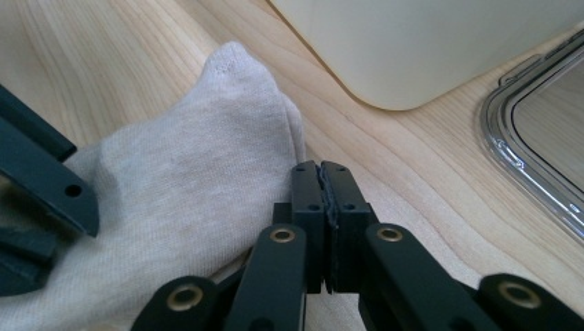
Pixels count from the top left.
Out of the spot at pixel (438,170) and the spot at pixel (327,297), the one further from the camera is the spot at pixel (438,170).
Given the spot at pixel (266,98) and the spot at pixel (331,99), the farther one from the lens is the spot at pixel (331,99).
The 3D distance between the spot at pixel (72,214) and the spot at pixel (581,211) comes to 17.8 centimeters.
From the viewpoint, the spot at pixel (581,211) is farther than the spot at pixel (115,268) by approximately 5.7 centimeters.
